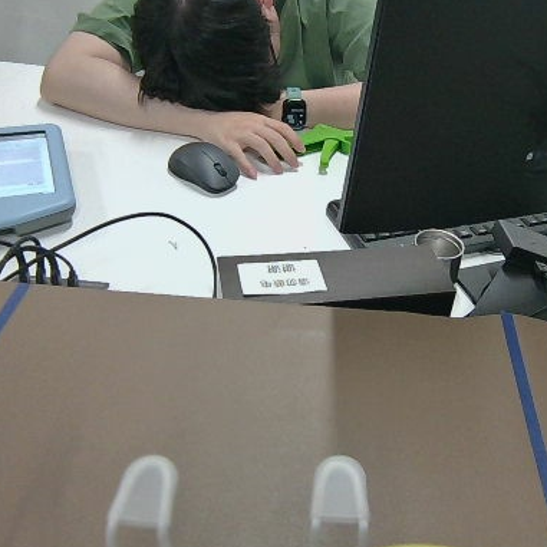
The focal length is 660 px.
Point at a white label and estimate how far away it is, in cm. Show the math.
Location: (260, 277)
Edge pixels: (241, 279), (322, 275)
Size in pixels = √((322 - 241)² + (279 - 275)²) = 81 px
Physical size ≈ 7.9 cm
Depth = focal length · physical size / size in pixels = 660 · 7.9 / 81 = 64.4 cm
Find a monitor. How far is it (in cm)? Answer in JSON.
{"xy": [537, 13], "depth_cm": 51.9}
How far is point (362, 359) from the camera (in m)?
0.51
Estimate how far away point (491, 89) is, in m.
0.55
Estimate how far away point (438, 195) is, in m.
0.60
